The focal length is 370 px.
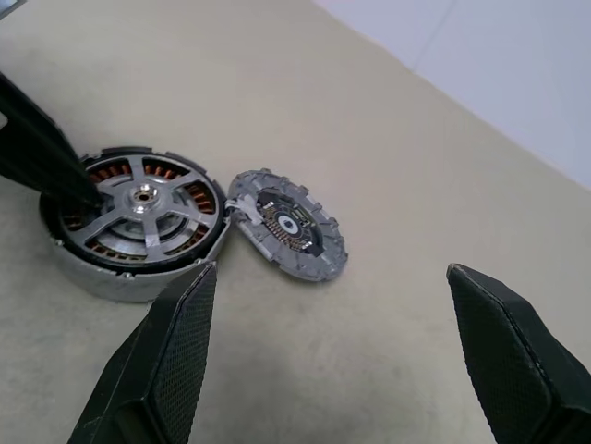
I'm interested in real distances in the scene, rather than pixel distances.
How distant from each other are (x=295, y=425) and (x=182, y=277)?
0.339ft

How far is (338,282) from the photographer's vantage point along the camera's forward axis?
0.221 meters

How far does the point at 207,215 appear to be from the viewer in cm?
19.5

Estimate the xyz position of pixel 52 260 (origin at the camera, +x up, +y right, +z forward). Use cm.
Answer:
(-1.9, -11.5, 17.2)

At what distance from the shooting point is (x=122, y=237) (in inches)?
6.87

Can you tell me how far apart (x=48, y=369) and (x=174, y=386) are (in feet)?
0.342

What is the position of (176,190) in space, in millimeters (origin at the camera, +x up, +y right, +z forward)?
(18, -65, 205)

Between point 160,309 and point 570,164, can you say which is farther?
point 570,164

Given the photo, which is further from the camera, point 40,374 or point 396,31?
point 396,31

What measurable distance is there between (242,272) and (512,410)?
0.152m

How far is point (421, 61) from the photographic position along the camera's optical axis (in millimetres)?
541

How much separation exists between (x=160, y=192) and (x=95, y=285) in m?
0.056

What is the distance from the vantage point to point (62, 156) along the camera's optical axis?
15.6 cm

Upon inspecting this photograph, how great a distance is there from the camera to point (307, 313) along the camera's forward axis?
0.199 meters

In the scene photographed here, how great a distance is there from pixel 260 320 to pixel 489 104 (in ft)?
1.612

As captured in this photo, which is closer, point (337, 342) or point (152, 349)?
point (152, 349)

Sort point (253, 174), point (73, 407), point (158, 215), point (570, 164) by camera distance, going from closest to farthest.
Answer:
1. point (73, 407)
2. point (158, 215)
3. point (253, 174)
4. point (570, 164)

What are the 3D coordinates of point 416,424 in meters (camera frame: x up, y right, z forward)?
(-0.098, 0.060, 0.173)

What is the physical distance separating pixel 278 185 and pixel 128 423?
7.94 inches

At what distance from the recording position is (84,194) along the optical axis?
16.8cm

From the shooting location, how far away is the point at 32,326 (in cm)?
14.9

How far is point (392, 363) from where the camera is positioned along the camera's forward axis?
19.3 centimetres

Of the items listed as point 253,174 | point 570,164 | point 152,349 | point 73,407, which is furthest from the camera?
point 570,164
